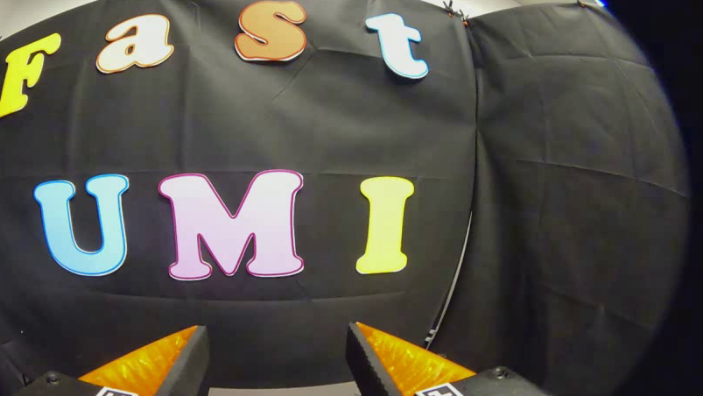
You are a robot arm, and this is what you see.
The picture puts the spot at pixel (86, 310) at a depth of 19.7 inches.
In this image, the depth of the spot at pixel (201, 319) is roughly 25.0 inches.
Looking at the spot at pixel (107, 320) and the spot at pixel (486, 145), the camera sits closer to the spot at pixel (107, 320).
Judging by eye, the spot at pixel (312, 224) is 28.4 inches from the camera.
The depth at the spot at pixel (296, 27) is 26.1 inches.
